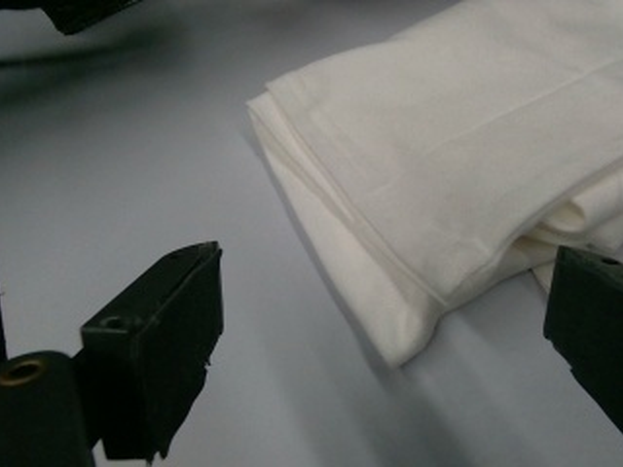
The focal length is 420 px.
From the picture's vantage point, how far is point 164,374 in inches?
2.85

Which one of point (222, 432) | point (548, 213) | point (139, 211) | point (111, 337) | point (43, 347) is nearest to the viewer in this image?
point (111, 337)

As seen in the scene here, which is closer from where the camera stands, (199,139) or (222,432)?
(222,432)

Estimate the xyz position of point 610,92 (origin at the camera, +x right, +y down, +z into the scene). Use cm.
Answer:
(10.7, -5.1, 14.3)

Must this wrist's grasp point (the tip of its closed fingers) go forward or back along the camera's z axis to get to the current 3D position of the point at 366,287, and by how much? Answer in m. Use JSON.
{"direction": "forward", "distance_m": 0.036}

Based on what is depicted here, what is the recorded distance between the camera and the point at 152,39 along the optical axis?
0.942ft

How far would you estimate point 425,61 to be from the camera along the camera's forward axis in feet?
0.587

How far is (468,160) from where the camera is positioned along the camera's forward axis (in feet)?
0.476

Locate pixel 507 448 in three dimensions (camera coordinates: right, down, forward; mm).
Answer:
(57, 63, 120)

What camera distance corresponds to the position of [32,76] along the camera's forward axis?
0.978 ft

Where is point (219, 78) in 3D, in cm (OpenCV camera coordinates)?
(-5.3, -8.9, 24.7)

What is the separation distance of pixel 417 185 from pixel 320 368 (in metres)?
0.073

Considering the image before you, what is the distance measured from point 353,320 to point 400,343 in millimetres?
24

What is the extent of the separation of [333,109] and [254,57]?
9.4 centimetres

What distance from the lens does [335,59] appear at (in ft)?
0.646

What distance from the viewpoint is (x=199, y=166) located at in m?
0.213

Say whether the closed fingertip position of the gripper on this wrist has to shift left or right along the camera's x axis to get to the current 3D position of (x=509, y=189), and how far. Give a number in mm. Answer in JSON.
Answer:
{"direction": "right", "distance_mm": 45}

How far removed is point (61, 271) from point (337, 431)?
5.73 inches

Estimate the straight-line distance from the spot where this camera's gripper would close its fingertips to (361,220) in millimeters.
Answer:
46

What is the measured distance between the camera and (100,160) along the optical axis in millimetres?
234

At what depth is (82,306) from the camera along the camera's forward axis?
0.186 meters

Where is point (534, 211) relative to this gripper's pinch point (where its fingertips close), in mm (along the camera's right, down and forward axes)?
(48, -13, 7)

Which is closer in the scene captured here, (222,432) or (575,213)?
(575,213)

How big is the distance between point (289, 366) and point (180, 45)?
222 mm

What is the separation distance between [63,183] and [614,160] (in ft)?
0.812

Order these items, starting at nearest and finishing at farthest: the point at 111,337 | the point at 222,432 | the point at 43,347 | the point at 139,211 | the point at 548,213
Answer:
the point at 111,337, the point at 548,213, the point at 222,432, the point at 43,347, the point at 139,211

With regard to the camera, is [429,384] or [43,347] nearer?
[429,384]
